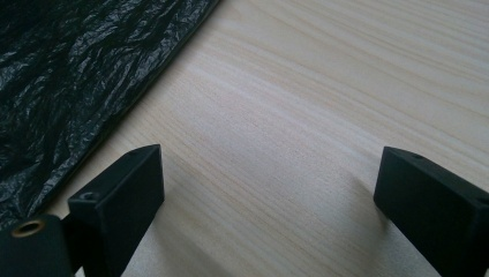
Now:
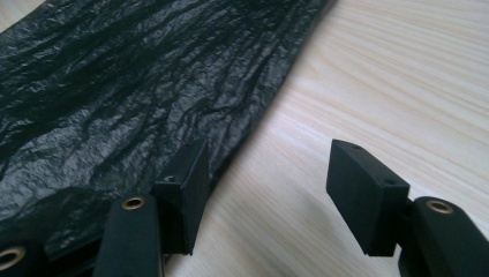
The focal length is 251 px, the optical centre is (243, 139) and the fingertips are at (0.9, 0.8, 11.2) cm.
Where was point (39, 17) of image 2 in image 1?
out of view
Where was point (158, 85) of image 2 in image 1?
[62, 21]
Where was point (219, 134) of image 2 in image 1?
[125, 66]
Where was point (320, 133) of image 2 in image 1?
[238, 69]
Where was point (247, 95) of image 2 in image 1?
[161, 30]
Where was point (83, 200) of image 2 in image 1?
out of view
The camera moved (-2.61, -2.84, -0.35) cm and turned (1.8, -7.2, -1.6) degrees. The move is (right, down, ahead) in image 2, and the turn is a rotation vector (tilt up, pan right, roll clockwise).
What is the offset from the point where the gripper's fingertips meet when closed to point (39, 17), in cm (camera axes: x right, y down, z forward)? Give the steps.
In image 1: out of view, so can't triangulate
Depth by eye: about 20.6 cm
Right of the camera: about -16.9 cm
Down from the camera: about -10.1 cm
Offset = (right, down, depth) - fingertips = (-16.9, -10.1, 20.6) - (0.9, 0.8, 11.2) = (-17.8, -10.9, 9.4) cm
Is that point where the fingertips would close? no
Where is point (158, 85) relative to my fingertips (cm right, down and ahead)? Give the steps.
In image 1: (62, 21)
Lens distortion: small
Corrected for the turn = (62, 21) rotated by (-1.8, 7.2, 1.6) degrees = (111, 35)
Parallax in y = 35 - 85 = -50 px
Pixels from centre = 35 - 139 = -104 px
Depth = (focal length * move down - pixels from centre * move ahead) / parallax = (251 * (-2.84) - (-104) * (-0.35)) / (-50) = (-712.84 - 36.4) / (-50) = -749.24 / (-50) = 15.0 cm
Right of the camera = (x - centre x) * depth / focal length = (158 - 243) * 15.0 / 251 = -5.1 cm
Down from the camera = (y - centre y) * depth / focal length = (85 - 139) * 15.0 / 251 = -3.2 cm
Offset = (right, down, depth) - fingertips = (-5.1, -3.2, 15.0) - (0.9, 0.8, 11.2) = (-6.0, -4.0, 3.8) cm
Is that point where the fingertips would close? no
